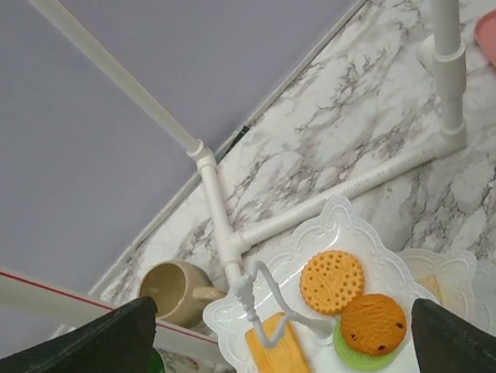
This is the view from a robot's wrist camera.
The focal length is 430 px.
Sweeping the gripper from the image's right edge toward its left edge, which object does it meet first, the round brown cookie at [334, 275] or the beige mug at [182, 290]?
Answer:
the round brown cookie
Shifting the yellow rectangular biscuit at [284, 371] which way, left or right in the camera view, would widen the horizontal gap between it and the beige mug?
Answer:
right
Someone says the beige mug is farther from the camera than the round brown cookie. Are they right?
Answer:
yes
